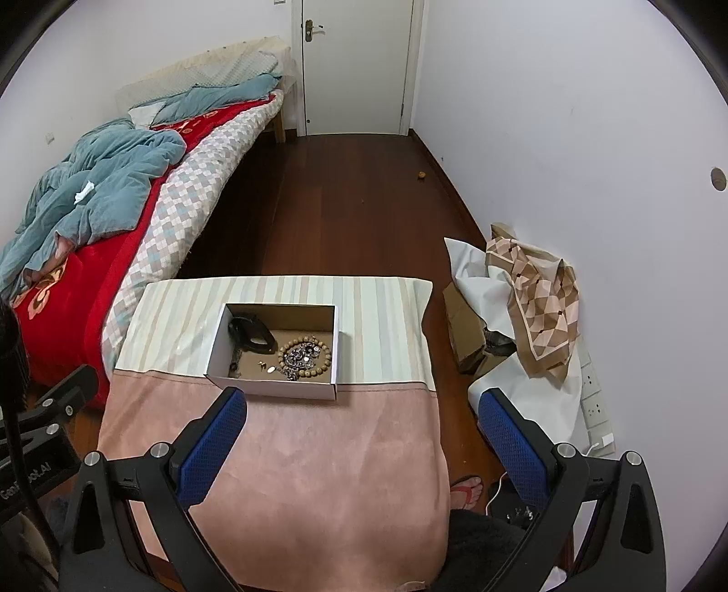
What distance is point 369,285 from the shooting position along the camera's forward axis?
51.7 cm

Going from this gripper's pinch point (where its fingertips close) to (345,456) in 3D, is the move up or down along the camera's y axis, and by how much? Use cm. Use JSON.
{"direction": "down", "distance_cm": 16.4}

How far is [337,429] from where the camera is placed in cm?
36.8

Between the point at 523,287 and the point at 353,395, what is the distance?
0.676 meters

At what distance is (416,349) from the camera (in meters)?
0.447

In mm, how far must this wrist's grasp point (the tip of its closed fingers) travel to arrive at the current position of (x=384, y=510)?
290

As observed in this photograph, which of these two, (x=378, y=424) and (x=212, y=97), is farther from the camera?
(x=212, y=97)

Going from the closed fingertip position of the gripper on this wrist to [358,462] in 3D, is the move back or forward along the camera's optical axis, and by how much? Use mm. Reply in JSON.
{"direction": "forward", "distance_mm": 213}

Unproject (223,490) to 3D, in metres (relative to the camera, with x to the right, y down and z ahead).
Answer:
(-0.195, 0.255, 0.299)

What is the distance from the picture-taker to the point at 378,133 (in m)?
2.058

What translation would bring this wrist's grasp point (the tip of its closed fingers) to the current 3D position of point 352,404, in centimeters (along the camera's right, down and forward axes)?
(-1.4, 10.1, 26.2)

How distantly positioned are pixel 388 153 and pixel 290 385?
76.93 inches

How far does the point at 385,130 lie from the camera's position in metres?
2.031

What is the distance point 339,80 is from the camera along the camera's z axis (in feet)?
5.272

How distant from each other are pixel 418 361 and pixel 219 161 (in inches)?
37.70

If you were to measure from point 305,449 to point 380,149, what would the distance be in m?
2.061

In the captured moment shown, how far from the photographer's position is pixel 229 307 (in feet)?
1.316

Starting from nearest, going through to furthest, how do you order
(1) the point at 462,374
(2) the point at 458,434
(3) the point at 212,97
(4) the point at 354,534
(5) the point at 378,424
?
(4) the point at 354,534 → (5) the point at 378,424 → (2) the point at 458,434 → (1) the point at 462,374 → (3) the point at 212,97

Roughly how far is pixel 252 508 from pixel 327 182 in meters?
1.611

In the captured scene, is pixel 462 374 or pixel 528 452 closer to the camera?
pixel 528 452

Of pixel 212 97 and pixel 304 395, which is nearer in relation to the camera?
pixel 304 395

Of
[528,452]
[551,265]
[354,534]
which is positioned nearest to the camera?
[528,452]

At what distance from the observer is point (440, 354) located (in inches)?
36.84

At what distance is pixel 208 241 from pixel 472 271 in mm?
1190

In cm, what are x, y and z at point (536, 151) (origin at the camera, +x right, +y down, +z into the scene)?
(58.6, -53.0, 69.7)

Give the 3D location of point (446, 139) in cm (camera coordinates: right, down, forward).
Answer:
(51.1, -102.7, 141.1)

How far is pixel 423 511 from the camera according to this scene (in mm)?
302
